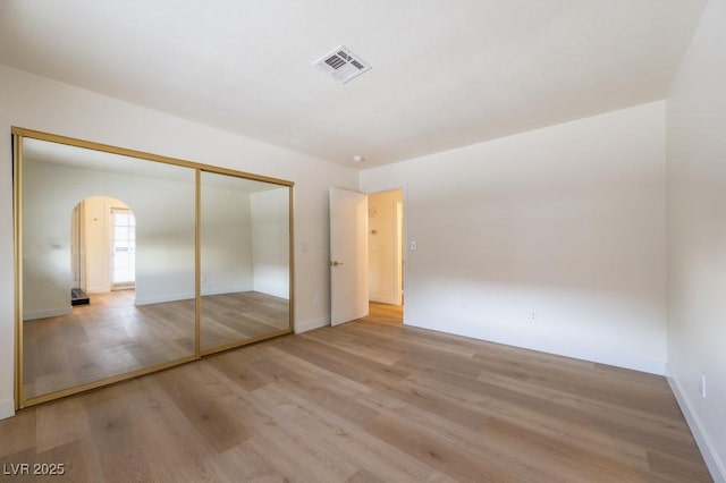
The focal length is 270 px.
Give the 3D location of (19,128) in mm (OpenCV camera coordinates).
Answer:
(-2567, -844, 2035)

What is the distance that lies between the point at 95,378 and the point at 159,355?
0.50 meters

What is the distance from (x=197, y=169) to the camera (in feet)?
9.86

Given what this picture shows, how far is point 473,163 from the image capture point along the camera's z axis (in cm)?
361

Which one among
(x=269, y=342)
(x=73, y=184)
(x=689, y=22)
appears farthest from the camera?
(x=269, y=342)

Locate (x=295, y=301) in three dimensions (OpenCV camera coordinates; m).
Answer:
(-0.97, 0.86, 3.92)

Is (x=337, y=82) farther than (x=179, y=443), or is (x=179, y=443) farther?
(x=337, y=82)

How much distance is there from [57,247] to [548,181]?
4.85m

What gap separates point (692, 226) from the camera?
1.80 meters

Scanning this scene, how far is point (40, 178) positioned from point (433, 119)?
3514 millimetres

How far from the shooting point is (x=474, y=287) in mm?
3598

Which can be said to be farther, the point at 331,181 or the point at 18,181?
the point at 331,181

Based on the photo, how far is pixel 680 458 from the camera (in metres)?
1.56

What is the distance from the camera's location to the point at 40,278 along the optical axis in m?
2.23

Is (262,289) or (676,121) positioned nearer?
(676,121)

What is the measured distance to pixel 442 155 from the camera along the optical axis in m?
3.90

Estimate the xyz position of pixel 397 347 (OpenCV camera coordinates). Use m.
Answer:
(0.42, 1.29, 3.32)

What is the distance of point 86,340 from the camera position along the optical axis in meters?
2.64

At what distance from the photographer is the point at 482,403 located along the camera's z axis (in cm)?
213

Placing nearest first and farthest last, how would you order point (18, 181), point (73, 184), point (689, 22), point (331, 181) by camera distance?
point (689, 22) < point (18, 181) < point (73, 184) < point (331, 181)

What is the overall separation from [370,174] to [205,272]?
117 inches

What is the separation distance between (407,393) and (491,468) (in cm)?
84

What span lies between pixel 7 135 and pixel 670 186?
5.28 m
